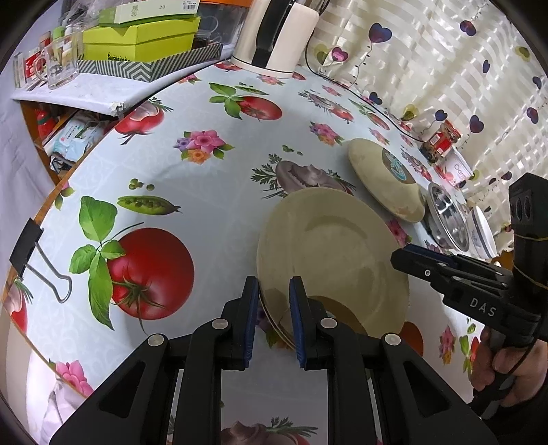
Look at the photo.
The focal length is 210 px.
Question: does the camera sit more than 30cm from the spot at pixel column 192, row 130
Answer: no

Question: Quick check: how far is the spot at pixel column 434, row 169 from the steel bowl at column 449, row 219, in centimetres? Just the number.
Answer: 25.9

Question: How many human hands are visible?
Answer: One human hand is visible, at the right edge.

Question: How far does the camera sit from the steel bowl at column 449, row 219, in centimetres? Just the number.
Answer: 28.0

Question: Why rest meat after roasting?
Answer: Resting lets the juices settle, so less runs out when the meat is cut.

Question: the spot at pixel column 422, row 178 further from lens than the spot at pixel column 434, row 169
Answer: no

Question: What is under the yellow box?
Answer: A tray with a zigzag pattern.

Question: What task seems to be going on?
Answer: Someone seems to be using a hand-held gripper to handle the beige bowl on the table.

